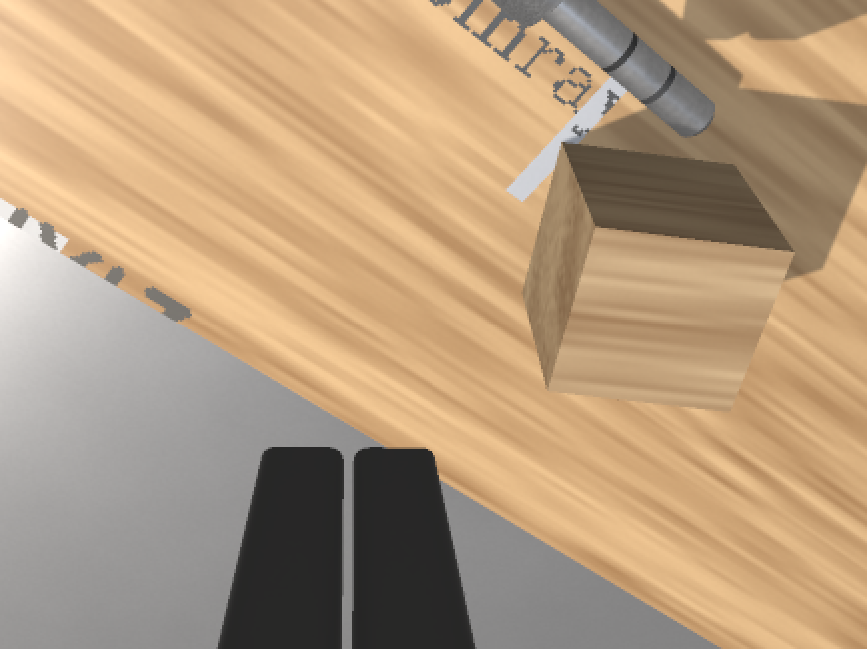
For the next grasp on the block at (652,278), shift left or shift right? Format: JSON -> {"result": "right"}
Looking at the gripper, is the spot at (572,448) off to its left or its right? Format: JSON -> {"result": "right"}
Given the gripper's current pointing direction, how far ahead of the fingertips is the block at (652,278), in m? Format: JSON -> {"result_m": 0.047}
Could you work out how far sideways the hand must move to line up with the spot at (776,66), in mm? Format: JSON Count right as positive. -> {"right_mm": 61}
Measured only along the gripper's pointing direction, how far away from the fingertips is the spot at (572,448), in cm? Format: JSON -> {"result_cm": 7.4}
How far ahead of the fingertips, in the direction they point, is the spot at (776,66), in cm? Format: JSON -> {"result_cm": 7.4}
